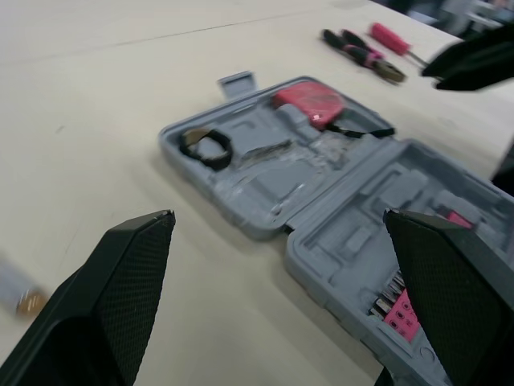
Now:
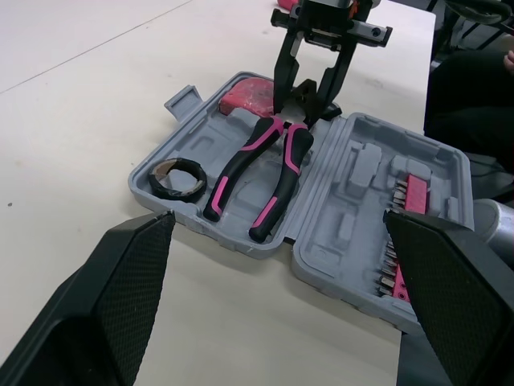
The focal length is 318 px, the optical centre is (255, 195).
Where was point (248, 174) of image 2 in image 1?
[275, 163]
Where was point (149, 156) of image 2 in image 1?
[186, 119]
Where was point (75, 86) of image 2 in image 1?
[154, 57]
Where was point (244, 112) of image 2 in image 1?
[293, 109]
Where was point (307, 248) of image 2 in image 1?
[307, 243]
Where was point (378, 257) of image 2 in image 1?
[384, 281]
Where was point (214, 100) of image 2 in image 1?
[269, 92]
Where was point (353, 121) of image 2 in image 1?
[405, 145]
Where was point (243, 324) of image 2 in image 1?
[212, 293]
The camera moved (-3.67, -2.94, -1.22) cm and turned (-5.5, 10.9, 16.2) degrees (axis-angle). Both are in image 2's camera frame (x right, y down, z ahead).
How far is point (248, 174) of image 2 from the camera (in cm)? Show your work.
In image 1: (275, 163)
Lens distortion: small
With the camera's turn undone = (275, 163) rotated by (5.5, -10.9, -16.2) degrees = (200, 136)
Parallax in x = 200 - 248 = -48 px
Pixels from centre = 200 - 255 = -55 px
Depth = (focal length * move right - pixels from centre * move ahead) / parallax = (318 * (-3.67) - (-55) * (-1.22)) / (-48) = (-1167.06 - 67.1) / (-48) = -1234.16 / (-48) = 25.7 cm
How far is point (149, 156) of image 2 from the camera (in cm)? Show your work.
In image 1: (186, 119)
Lens distortion: small
With the camera's turn undone = (186, 119) rotated by (5.5, -10.9, -16.2) degrees = (92, 113)
Parallax in x = 92 - 149 = -57 px
Pixels from centre = 92 - 255 = -163 px
Depth = (focal length * move right - pixels from centre * move ahead) / parallax = (318 * (-3.67) - (-163) * (-1.22)) / (-57) = (-1167.06 - 198.86) / (-57) = -1365.92 / (-57) = 24.0 cm
